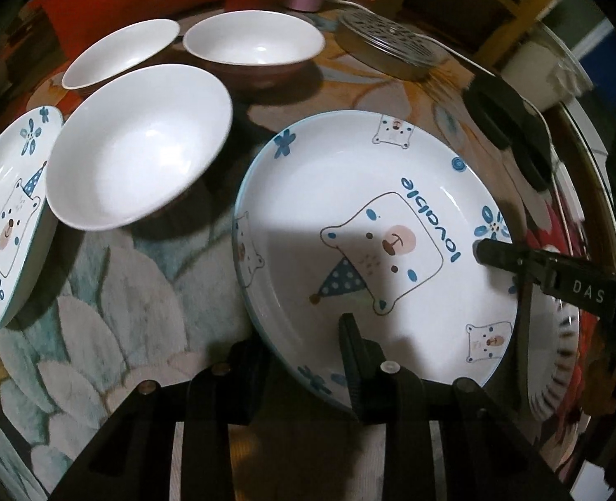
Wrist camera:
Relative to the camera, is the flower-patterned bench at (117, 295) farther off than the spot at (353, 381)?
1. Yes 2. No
1
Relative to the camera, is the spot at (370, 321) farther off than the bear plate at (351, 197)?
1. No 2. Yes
1
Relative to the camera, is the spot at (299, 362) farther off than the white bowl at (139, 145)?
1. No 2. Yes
1
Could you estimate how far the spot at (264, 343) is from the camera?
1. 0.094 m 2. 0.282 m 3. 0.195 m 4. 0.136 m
1
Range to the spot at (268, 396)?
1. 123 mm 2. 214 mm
1
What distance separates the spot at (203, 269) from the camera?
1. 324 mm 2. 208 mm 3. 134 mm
3
